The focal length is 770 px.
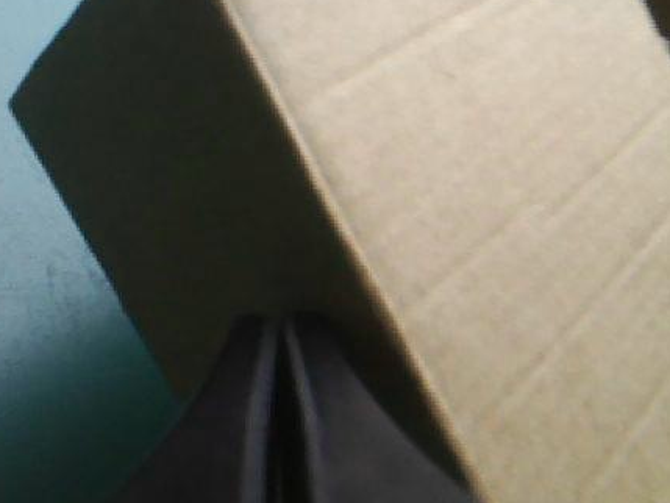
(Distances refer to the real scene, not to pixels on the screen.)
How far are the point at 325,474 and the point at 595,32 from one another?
0.123 m

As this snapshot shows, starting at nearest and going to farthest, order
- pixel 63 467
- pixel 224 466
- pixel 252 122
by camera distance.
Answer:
pixel 224 466 → pixel 252 122 → pixel 63 467

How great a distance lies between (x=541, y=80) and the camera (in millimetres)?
149

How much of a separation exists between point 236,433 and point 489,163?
0.071 meters

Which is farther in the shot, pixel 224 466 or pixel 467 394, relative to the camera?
pixel 467 394

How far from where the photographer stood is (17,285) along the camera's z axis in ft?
1.102

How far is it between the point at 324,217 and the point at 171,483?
0.157ft

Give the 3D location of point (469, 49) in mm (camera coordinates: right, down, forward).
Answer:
(24, -36, 137)

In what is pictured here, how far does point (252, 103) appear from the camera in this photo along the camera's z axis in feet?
0.361

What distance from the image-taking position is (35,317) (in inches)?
13.13

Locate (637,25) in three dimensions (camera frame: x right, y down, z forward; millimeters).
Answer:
(67, -51, 175)

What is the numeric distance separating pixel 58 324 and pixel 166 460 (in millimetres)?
280

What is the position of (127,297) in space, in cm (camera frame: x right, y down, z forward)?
(-4.1, 0.9, 15.3)

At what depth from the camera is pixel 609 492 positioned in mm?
136

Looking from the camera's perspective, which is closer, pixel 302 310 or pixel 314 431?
pixel 314 431

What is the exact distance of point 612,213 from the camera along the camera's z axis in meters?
0.154

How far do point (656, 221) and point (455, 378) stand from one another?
0.222 ft

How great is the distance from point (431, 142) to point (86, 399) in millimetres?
249

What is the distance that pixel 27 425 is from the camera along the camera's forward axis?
1.022 feet

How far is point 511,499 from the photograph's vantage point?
12.2cm

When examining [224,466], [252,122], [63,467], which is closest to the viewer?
[224,466]

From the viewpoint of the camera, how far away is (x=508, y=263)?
133 mm

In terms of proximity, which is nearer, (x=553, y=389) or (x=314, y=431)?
(x=314, y=431)
